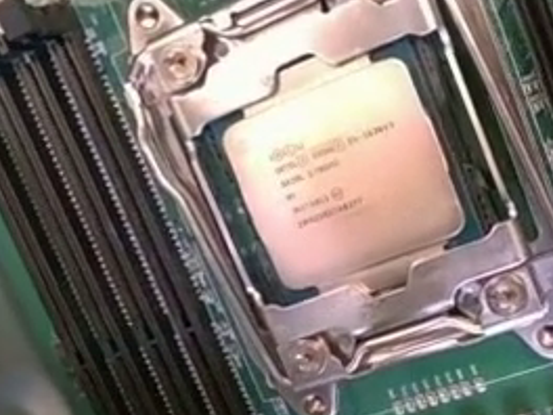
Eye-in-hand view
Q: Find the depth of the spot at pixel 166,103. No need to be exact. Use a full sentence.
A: The distance between the lens and the spot at pixel 166,103 is 0.18 m.
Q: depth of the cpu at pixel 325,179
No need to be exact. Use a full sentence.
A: From the lens, the cpu at pixel 325,179 is about 0.17 m away.
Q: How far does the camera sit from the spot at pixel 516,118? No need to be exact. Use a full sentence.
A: The spot at pixel 516,118 is at a depth of 0.16 m.
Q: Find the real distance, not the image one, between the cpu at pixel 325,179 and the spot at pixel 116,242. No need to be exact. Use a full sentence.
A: The actual distance between the cpu at pixel 325,179 and the spot at pixel 116,242 is close to 0.05 m.
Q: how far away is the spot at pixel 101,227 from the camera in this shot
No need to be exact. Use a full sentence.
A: The spot at pixel 101,227 has a depth from the camera of 0.20 m.
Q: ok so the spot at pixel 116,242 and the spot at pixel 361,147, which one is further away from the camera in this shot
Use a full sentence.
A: Of the pair the spot at pixel 116,242 and the spot at pixel 361,147, the one farther out is the spot at pixel 116,242.
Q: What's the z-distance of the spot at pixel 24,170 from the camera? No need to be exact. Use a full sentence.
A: Along the camera's viewing axis, the spot at pixel 24,170 is 0.20 m out.
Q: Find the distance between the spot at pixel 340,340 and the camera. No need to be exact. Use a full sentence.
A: Along the camera's viewing axis, the spot at pixel 340,340 is 0.18 m out.
